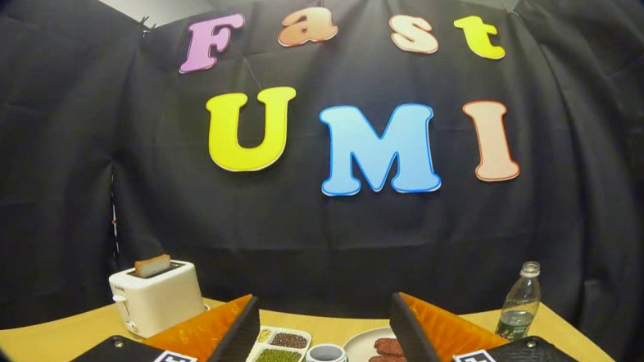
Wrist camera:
Along the optical axis, what's the offset from the white toaster at pixel (156, 296) to the surface at (331, 228)?
[a] 0.30 m
[b] 0.64 m
a
I'd like the distance from the camera to the surface at (231, 183).
[a] 0.44 m
[b] 0.13 m
[c] 0.24 m
[d] 0.80 m
d
I need the actual distance from the white toaster at pixel (156, 296) to the white plate at pixel (360, 357), not the on-screen one.
[a] 0.24 m
[b] 0.43 m
b
Measure the straight-line distance from the surface at (331, 228) to the surface at (327, 299).
[a] 0.06 m
[b] 0.49 m
[c] 0.12 m
[d] 0.24 m
d
